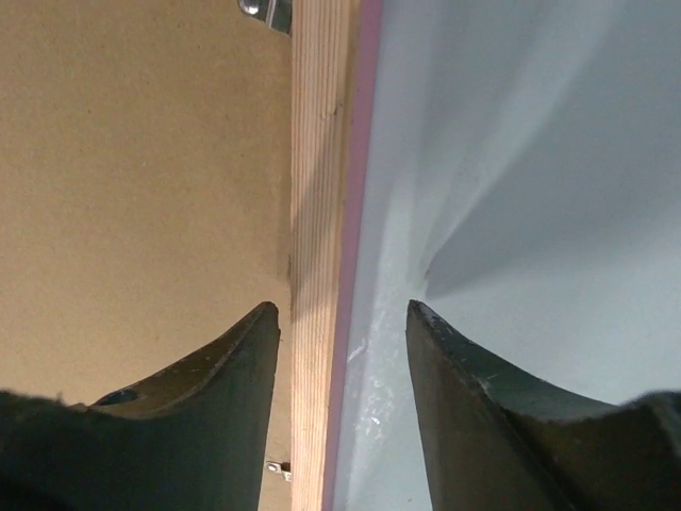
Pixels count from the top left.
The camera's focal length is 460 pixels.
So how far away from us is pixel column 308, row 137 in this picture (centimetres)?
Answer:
The camera is 13 centimetres from pixel column 308, row 137.
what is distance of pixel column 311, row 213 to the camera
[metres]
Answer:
It's about 0.14 metres away.
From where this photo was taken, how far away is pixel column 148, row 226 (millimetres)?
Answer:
Somewhere near 176 millimetres.
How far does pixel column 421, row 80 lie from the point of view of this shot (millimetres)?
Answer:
Roughly 119 millimetres.
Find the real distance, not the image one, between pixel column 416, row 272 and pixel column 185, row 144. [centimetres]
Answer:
Close to 9 centimetres.
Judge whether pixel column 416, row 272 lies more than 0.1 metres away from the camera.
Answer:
yes
